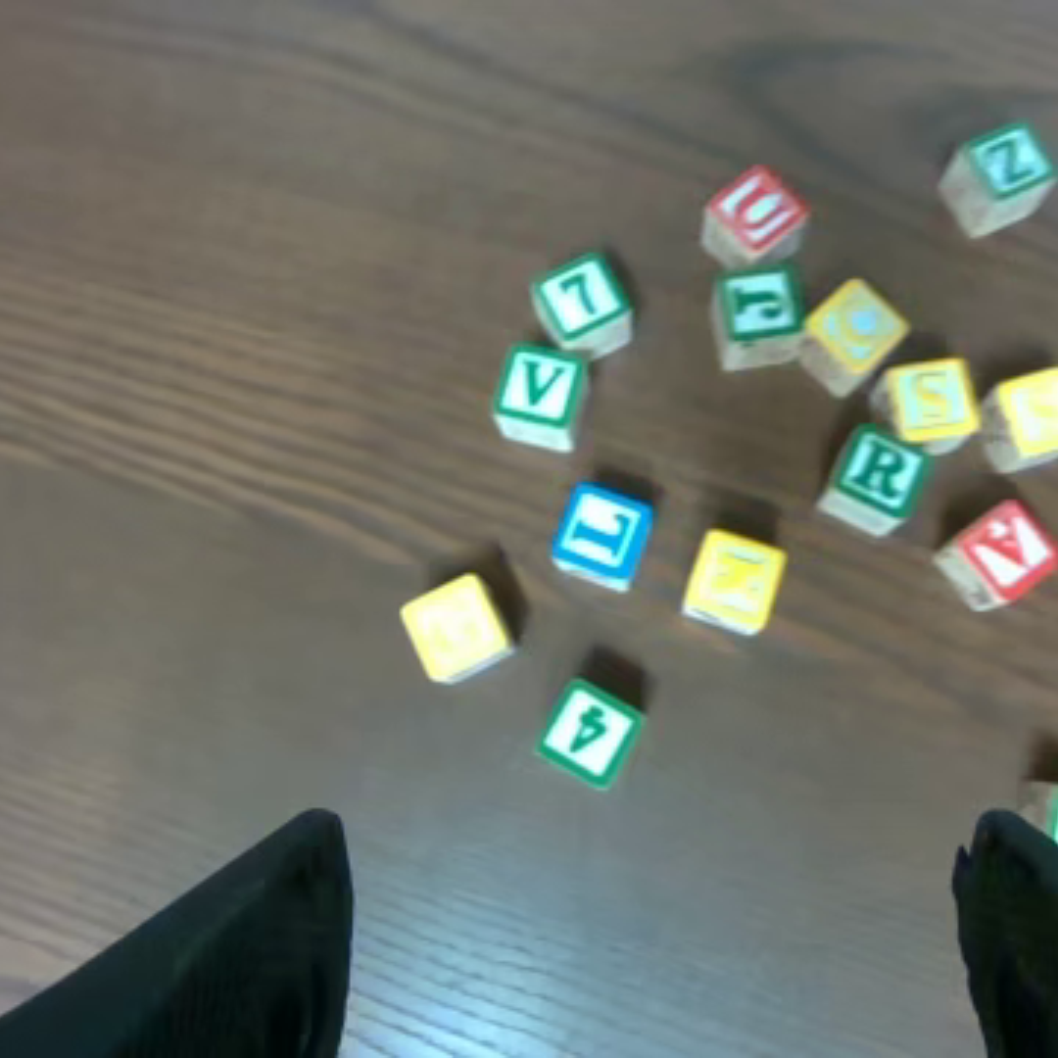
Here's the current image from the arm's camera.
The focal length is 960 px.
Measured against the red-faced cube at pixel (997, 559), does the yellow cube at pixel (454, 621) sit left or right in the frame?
Left.
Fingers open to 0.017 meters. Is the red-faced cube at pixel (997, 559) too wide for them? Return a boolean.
True
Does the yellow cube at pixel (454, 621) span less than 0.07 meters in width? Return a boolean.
True
